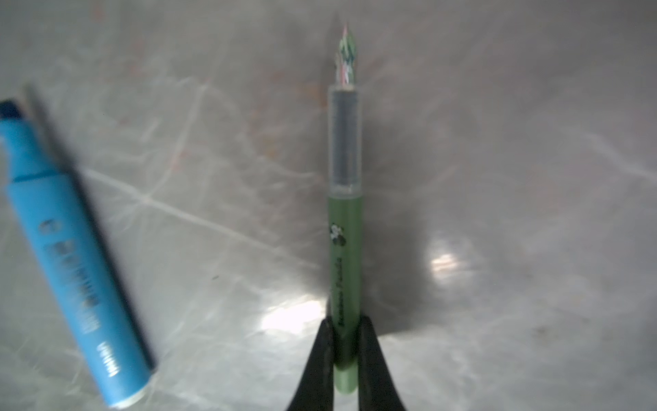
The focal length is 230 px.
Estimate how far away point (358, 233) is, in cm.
8.2
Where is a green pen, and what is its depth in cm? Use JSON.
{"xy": [345, 190], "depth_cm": 7.7}
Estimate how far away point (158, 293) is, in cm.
10.2
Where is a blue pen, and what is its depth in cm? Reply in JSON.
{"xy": [78, 269], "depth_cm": 9.2}
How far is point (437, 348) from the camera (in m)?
0.10
